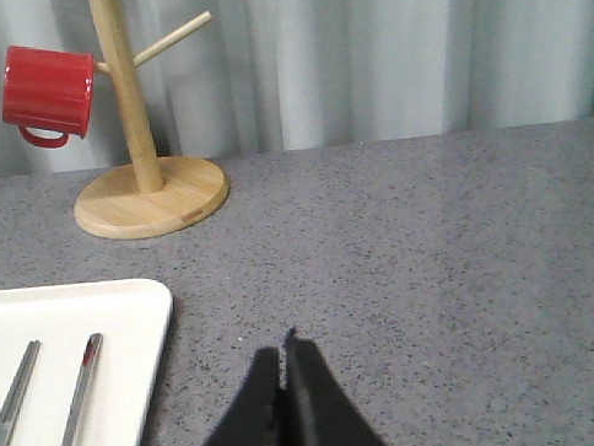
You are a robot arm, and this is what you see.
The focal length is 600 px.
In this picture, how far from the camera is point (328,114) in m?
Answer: ~0.652 m
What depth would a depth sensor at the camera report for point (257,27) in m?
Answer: ~0.604 m
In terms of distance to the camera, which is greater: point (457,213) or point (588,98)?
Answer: point (588,98)
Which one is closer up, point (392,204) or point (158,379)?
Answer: point (158,379)
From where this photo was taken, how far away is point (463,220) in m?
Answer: ~0.518 m
